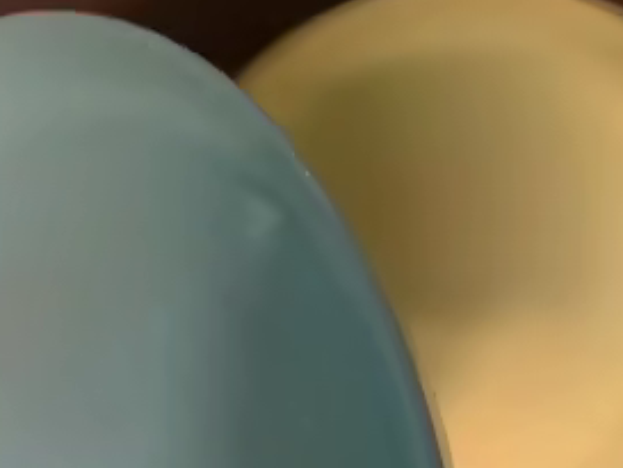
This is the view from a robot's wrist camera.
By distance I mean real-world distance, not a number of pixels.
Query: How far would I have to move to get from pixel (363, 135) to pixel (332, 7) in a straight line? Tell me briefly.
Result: As the crow flies, pixel (363, 135) to pixel (332, 7) is 51 mm.
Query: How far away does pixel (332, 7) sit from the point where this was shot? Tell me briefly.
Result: The z-distance from the camera to pixel (332, 7) is 266 mm.
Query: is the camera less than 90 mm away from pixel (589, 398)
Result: no
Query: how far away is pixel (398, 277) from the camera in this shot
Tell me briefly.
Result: The photo places pixel (398, 277) at a depth of 236 mm.
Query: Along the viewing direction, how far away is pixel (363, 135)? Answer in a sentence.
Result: Seen from the camera, pixel (363, 135) lies at a depth of 248 mm.
